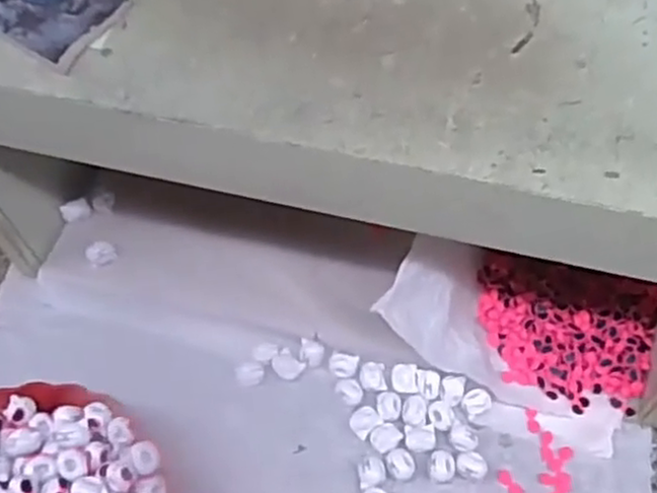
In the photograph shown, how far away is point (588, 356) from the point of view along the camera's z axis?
608mm

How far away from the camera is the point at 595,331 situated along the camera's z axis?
24.19 inches

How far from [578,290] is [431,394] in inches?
6.32

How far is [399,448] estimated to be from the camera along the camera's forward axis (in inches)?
23.21

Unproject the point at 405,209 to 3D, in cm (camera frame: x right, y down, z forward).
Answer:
(4.6, -2.1, 43.3)

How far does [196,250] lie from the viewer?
0.675 m

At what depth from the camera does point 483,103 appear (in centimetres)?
41.9

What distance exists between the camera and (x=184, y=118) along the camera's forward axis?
42.4 cm

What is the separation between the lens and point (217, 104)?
1.399 feet

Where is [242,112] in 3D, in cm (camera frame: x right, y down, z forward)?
(-4.8, -7.6, 42.3)

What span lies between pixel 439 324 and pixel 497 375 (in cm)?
7.8

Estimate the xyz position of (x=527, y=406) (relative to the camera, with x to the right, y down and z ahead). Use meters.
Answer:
(0.172, 0.138, 0.615)

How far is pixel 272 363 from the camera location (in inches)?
25.05

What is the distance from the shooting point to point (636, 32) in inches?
17.59

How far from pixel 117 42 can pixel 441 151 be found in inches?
8.22
